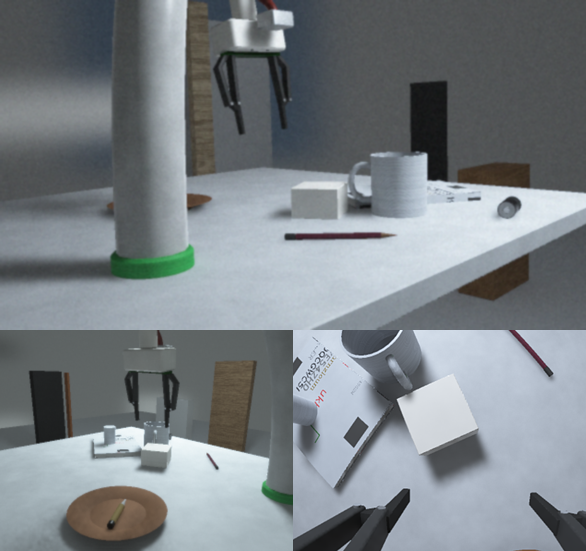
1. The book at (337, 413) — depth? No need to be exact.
I'd say 12 in.
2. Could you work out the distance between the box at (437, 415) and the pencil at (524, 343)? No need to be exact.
roughly 7 in
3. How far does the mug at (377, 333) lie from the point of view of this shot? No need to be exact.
It's about 12 in away.
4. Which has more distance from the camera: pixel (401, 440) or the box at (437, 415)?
Pixel (401, 440) lies farther out.
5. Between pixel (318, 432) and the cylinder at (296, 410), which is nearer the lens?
The cylinder at (296, 410), it seems.
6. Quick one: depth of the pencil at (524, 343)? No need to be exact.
It's about 11 in away.
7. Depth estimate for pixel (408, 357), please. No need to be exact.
I'd say 11 in.
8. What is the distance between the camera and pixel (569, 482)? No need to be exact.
It's about 11 in away.
